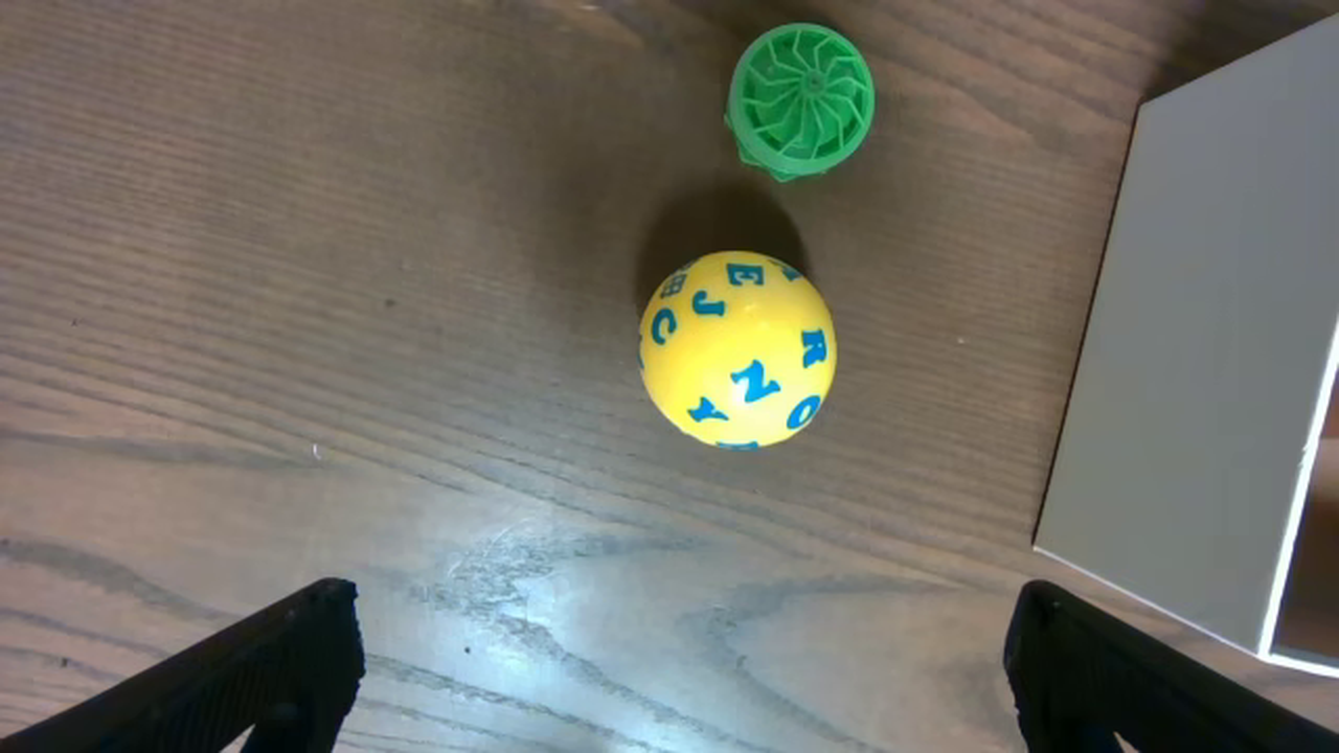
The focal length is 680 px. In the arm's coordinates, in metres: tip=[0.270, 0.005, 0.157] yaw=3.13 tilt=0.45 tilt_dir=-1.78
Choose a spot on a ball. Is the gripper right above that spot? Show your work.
Ball: at (737, 348)
Where the gripper would land: (632, 458)
Offset right in the picture ≈ 0.029 m
Offset up in the picture ≈ 0.041 m
Picture right, in the arm's axes = (cos(yaw), sin(yaw)) = (cos(3.13), sin(3.13)) = (-1.000, 0.012)
Picture up, in the arm's axes = (-sin(yaw), cos(yaw)) = (-0.012, -1.000)
Move = offset right × picture right + offset up × picture up = 0.029 × (-1.000, 0.012) + 0.041 × (-0.012, -1.000) = (-0.029, -0.041) m
New position = tip + move = (0.270, 0.005) + (-0.029, -0.041) = (0.241, -0.036) m
Length of the move = √((-0.029)² + (-0.041)²) = 0.050 m
Lined up (within 0.02 m)? 0.050 ≥ 0.02, so no
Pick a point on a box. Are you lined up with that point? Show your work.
Box: at (1187, 513)
Where the gripper would land: (632, 458)
Offset right in the picture ≈ 0.166 m
Offset up in the picture ≈ -0.008 m
Picture right, in the arm's axes = (cos(yaw), sin(yaw)) = (cos(3.13), sin(3.13)) = (-1.000, 0.012)
Picture up, in the arm's axes = (-sin(yaw), cos(yaw)) = (-0.012, -1.000)
Move = offset right × picture right + offset up × picture up = 0.166 × (-1.000, 0.012) + (-0.008) × (-0.012, -1.000) = (-0.166, 0.010) m
New position = tip + move = (0.270, 0.005) + (-0.166, 0.010) = (0.104, 0.015) m
Length of the move = √((-0.166)² + 0.010²) = 0.166 m
Lined up (within 0.02 m)? 0.166 ≥ 0.02, so no
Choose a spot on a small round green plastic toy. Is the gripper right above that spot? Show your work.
Small round green plastic toy: at (802, 86)
Where the gripper would land: (632, 458)
Offset right in the picture ≈ 0.057 m
Offset up in the picture ≈ 0.134 m
Picture right, in the arm's axes = (cos(yaw), sin(yaw)) = (cos(3.13), sin(3.13)) = (-1.000, 0.012)
Picture up, in the arm's axes = (-sin(yaw), cos(yaw)) = (-0.012, -1.000)
Move = offset right × picture right + offset up × picture up = 0.057 × (-1.000, 0.012) + 0.134 × (-0.012, -1.000) = (-0.059, -0.133) m
New position = tip + move = (0.270, 0.005) + (-0.059, -0.133) = (0.211, -0.128) m
Length of the move = √((-0.059)² + (-0.133)²) = 0.145 m
Lined up (within 0.02 m)? 0.145 ≥ 0.02, so no
